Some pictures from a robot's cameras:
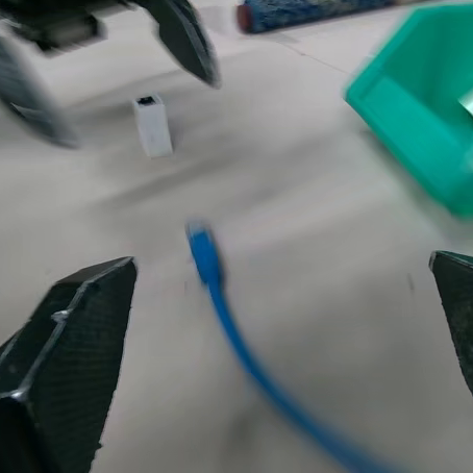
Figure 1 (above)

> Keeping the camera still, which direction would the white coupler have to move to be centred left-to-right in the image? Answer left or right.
right
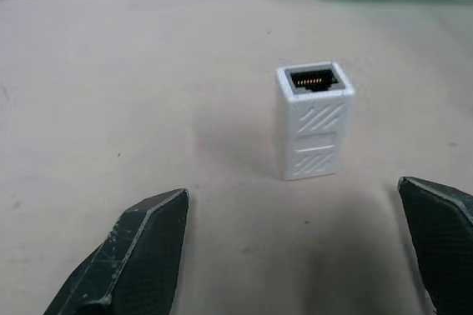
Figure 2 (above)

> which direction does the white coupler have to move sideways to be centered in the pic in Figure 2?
left
